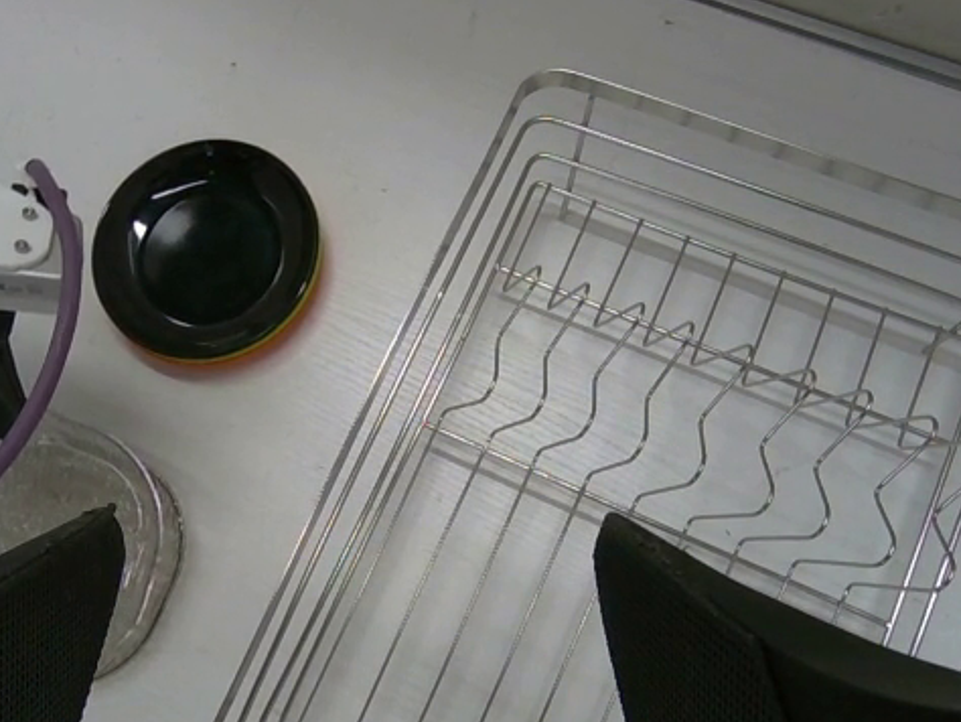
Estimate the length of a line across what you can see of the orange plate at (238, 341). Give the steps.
Real size ≈ 15.0 cm
Opposite edges: (205, 140), (205, 362)
Apparent size = 362 − 140 = 222 px
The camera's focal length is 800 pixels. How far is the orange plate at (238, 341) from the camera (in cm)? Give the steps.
Depth = focal length × real size / apparent size = 800 × 15.0 / 222 = 54.1 cm
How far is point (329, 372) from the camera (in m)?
0.511
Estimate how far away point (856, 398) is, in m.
0.464
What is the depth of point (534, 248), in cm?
51.3
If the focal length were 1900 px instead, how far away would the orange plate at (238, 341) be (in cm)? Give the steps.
Depth = focal length × real size / apparent size = 1900 × 15.0 / 222 = 128.4 cm
